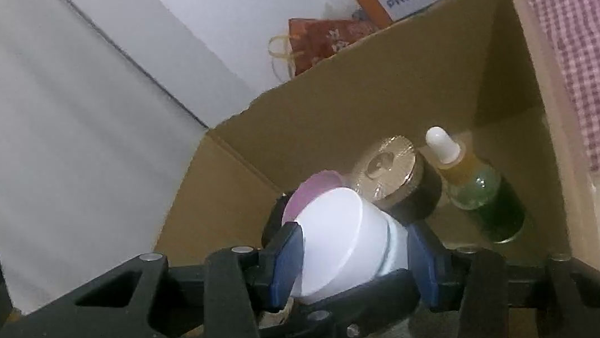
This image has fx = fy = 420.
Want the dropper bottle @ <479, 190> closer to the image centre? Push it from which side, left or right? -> right
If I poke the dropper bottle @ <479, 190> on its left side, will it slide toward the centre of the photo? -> no
